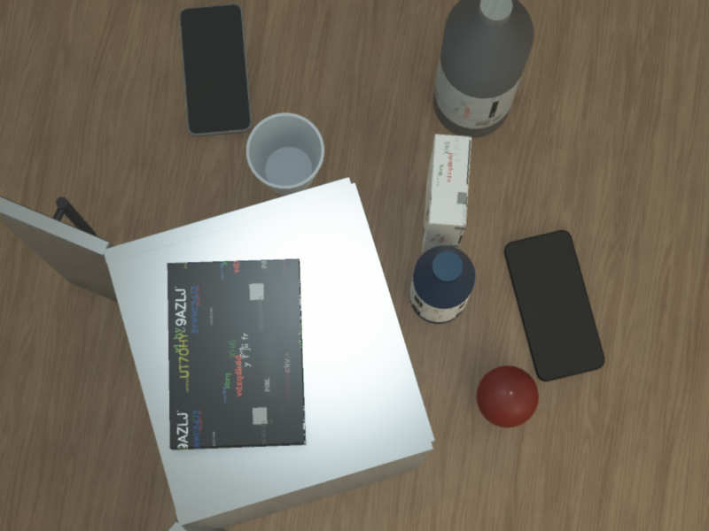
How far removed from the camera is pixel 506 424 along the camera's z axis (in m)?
1.604

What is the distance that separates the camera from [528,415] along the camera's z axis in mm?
1604

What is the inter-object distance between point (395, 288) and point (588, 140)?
27.7 cm

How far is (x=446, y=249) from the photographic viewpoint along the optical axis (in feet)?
5.056

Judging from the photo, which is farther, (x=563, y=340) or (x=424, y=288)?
(x=563, y=340)

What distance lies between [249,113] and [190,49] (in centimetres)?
10.2

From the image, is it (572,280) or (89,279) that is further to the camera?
(572,280)

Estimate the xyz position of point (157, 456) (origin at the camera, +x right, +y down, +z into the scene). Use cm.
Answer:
(-21.4, 20.7, 164.3)

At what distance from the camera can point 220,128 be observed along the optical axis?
66.91 inches

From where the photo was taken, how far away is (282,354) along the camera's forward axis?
1.249 metres

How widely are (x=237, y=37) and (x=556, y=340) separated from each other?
49.5cm

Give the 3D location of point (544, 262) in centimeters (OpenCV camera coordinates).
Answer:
(21.0, -0.3, 167.1)

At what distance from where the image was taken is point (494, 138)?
170.5 cm

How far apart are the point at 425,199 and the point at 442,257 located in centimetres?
19.4

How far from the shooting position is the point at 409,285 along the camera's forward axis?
1675 millimetres

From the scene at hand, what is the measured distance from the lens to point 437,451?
5.389ft

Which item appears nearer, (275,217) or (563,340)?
(275,217)
